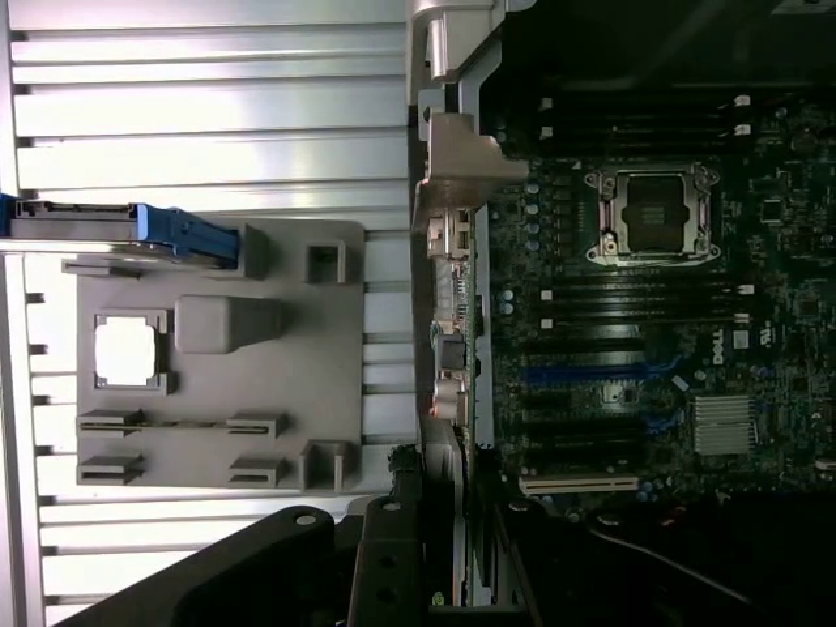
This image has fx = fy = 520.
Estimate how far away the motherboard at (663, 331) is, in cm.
38.9
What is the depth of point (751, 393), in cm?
38.7
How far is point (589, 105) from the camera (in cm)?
37.3
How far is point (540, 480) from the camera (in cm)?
37.6
